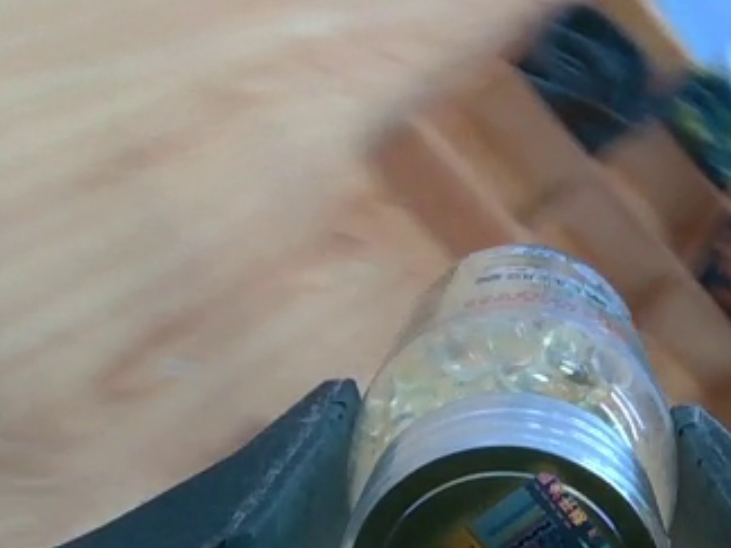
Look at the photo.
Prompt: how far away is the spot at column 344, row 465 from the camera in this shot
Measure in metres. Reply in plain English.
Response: I'd say 0.131m.

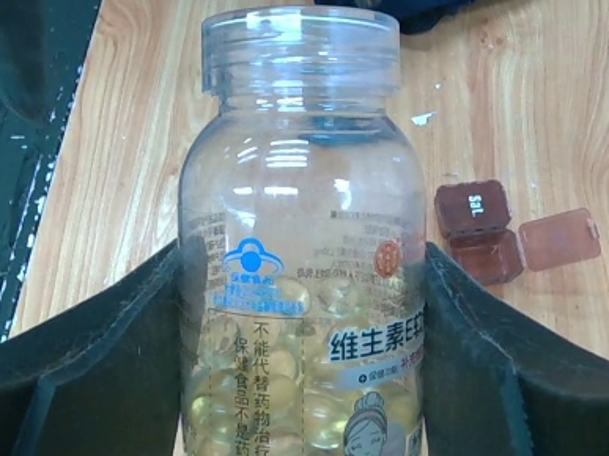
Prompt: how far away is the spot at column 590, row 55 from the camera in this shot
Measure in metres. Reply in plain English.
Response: I'd say 0.400m.

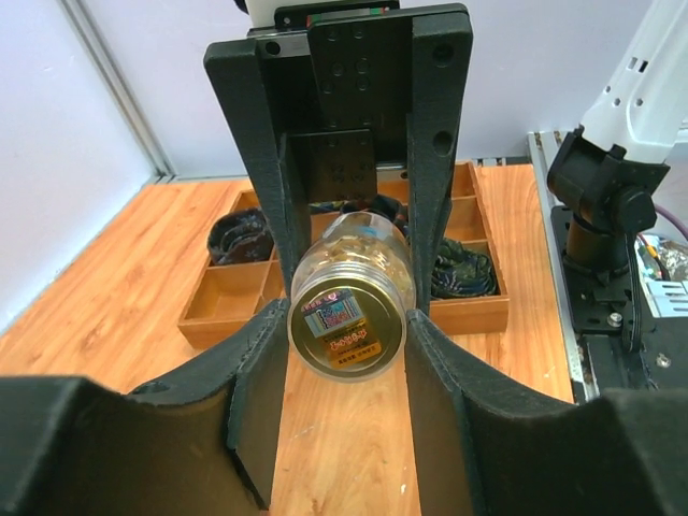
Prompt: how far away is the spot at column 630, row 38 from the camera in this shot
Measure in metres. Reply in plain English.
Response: I'd say 0.587m.

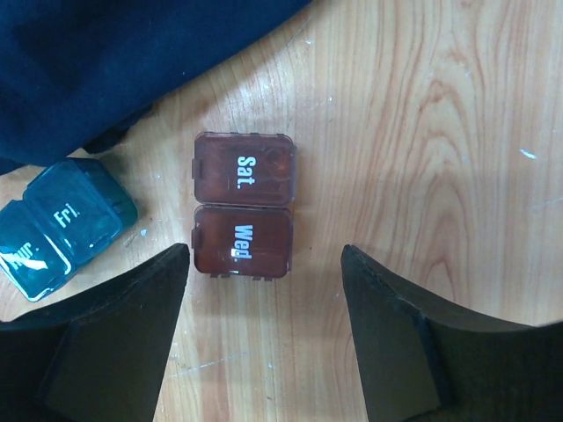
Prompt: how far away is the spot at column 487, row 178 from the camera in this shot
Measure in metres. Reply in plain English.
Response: I'd say 0.145m.

